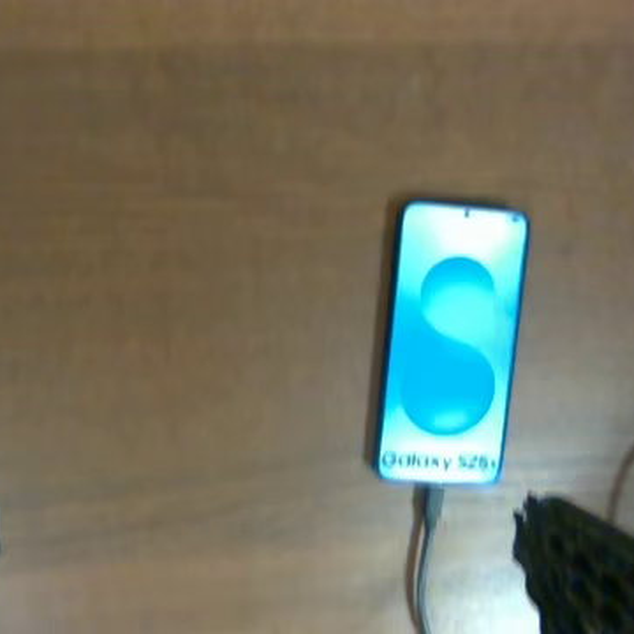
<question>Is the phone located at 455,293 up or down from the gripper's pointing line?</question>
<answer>It's down.</answer>
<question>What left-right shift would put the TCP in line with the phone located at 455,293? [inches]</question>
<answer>Estimate: 4.2 in right.</answer>
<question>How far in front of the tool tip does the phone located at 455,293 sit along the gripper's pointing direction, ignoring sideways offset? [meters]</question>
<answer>About 0.227 m, forward only.</answer>
